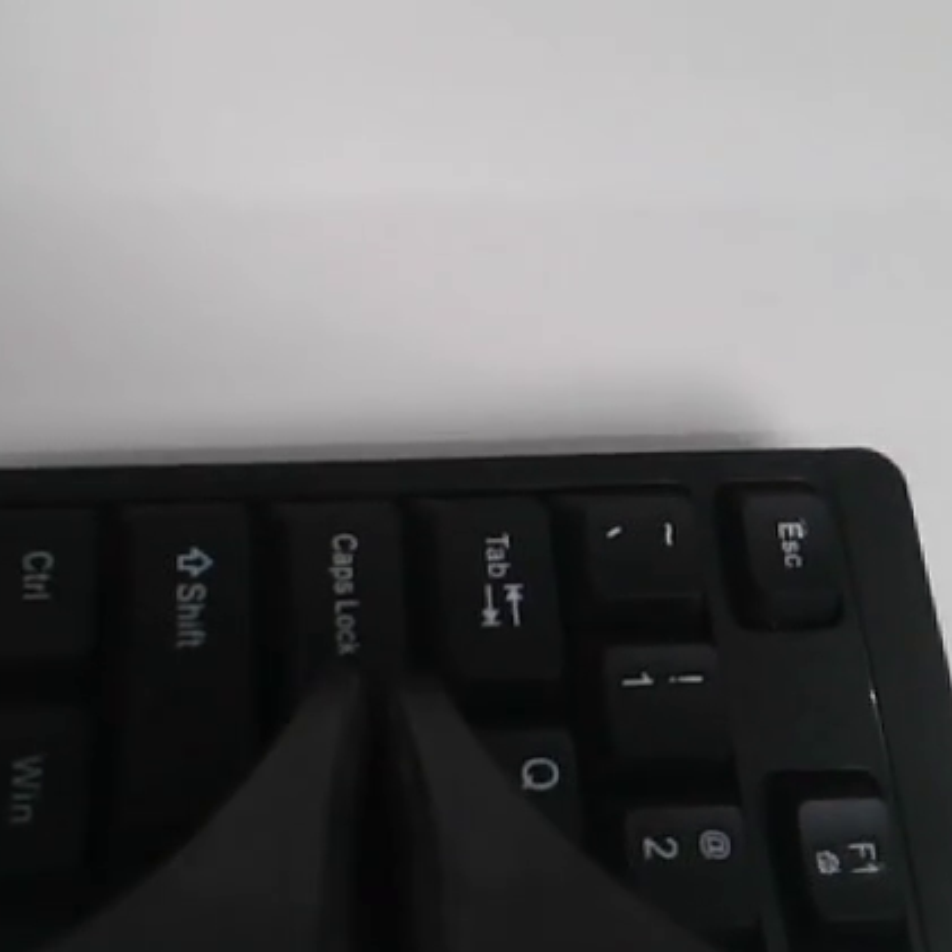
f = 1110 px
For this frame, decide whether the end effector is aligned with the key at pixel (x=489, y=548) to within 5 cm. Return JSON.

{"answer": true}

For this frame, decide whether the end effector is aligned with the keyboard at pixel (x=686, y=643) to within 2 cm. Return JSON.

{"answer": false}

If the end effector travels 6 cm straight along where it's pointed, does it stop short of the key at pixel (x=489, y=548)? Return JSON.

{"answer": false}

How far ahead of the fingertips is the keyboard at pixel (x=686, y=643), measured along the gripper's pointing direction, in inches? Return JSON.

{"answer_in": 0.8}

